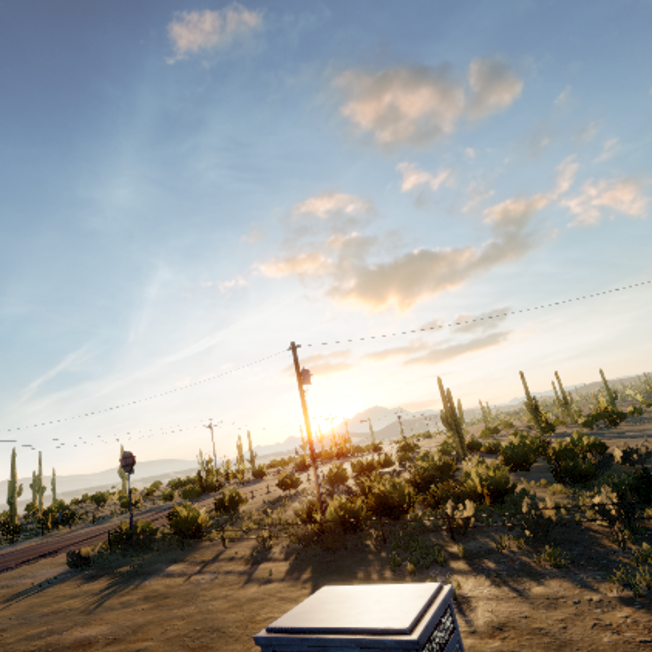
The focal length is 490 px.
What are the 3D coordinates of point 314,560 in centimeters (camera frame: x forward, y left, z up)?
(1781, 61, -814)

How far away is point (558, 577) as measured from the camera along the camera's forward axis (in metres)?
13.0

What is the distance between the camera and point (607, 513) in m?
16.8

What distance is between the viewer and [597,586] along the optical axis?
1203 centimetres

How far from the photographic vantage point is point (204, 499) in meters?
49.6

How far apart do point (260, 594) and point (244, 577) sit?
2408 mm

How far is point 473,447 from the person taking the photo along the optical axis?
59.1 m

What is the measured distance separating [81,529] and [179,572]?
26.3m

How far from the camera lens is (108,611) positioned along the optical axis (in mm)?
14292

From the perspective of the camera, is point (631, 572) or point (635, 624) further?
point (631, 572)

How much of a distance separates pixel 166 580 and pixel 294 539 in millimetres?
5844

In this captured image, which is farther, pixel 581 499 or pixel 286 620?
pixel 581 499

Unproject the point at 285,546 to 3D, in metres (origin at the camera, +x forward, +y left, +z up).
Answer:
(20.79, 1.91, -9.04)

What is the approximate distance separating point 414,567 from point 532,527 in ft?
14.8

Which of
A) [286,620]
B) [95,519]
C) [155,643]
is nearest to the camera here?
[286,620]

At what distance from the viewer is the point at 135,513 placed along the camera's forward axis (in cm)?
4533

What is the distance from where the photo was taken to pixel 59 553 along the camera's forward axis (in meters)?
25.6

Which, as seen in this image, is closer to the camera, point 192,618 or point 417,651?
point 417,651

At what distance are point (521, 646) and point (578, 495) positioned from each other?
596 inches

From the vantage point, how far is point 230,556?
65.1 feet

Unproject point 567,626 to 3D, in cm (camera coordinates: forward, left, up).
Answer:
(1009, -426, -547)

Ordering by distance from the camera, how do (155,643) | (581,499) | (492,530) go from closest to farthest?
(155,643) → (492,530) → (581,499)

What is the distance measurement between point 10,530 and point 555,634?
4819 centimetres
